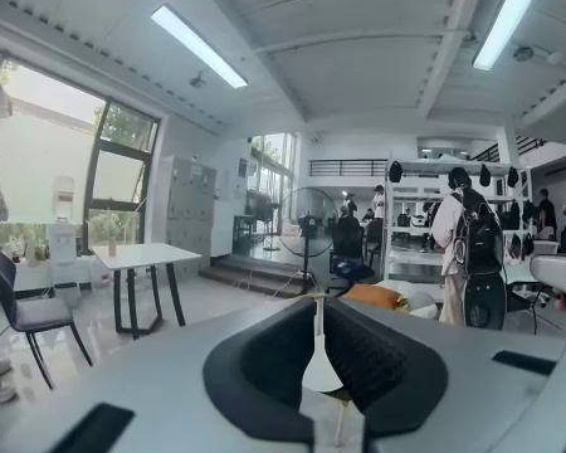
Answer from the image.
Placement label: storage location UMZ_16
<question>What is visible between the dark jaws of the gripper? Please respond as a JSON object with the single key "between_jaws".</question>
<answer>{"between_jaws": "a white, spatula-shaped object"}</answer>
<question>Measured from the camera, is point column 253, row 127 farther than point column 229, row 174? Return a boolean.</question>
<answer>false</answer>
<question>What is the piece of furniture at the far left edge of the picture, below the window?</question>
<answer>It is a chair with a dark seat and thin dark legs.</answer>
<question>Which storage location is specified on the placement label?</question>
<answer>Storage location UMZ_16</answer>
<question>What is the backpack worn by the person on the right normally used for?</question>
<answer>A backpack is normally used for carrying personal belongings on one's back.</answer>
